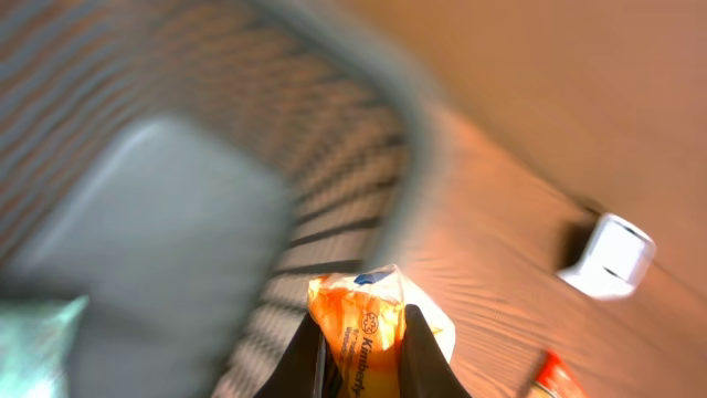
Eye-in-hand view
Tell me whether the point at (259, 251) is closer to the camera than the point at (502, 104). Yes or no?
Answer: yes
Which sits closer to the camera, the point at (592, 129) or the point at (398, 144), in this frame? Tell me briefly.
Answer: I'd say the point at (398, 144).
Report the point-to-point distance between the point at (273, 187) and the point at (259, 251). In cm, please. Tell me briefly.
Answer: They're about 8 centimeters apart.
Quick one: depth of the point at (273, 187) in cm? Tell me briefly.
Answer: 45 centimeters from the camera.
